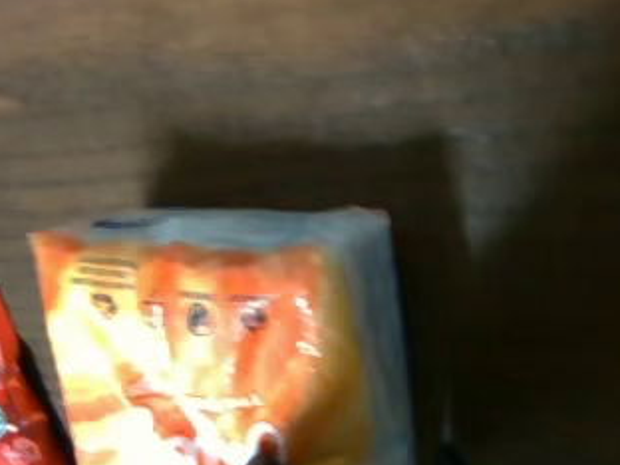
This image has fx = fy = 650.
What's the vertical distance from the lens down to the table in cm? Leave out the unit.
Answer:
9
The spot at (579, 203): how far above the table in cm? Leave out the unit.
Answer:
0
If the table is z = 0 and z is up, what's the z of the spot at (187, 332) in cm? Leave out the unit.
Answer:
2
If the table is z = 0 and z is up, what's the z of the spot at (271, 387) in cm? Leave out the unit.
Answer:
2
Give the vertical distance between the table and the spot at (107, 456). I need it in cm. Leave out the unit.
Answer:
2
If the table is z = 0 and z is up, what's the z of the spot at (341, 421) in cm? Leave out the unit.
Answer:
2
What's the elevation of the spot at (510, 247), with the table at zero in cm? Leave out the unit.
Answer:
0
